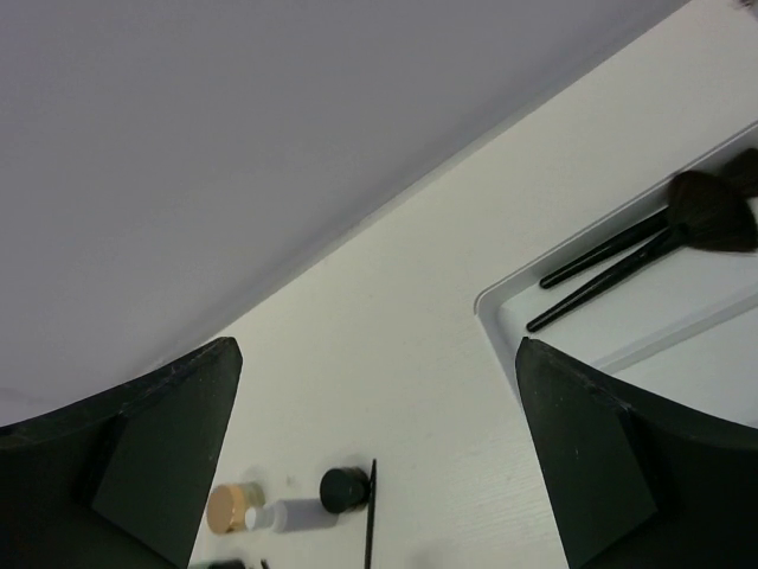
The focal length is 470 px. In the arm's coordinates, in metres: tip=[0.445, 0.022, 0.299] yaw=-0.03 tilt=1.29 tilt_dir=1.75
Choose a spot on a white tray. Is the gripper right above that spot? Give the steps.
White tray: pixel (672, 332)
Spot straight below the gripper: (605, 414)
Error right in the image ≈ 0.057 m
Error up in the image ≈ 0.057 m
Image right, in the arm's axes = (cos(yaw), sin(yaw)) = (cos(-0.03), sin(-0.03)) = (1.000, -0.030)
Image up, in the arm's axes = (-sin(yaw), cos(yaw)) = (0.030, 1.000)
Move = error right × image right + error up × image up = 0.057 × (1.000, -0.030) + 0.057 × (0.030, 1.000) = (0.059, 0.055) m
New position = tip + move = (0.445, 0.022) + (0.059, 0.055) = (0.504, 0.077) m
Distance to move = √(0.059² + 0.055²) = 0.081 m
Lined up (within 0.02 m)? 0.081 ≥ 0.02, so no
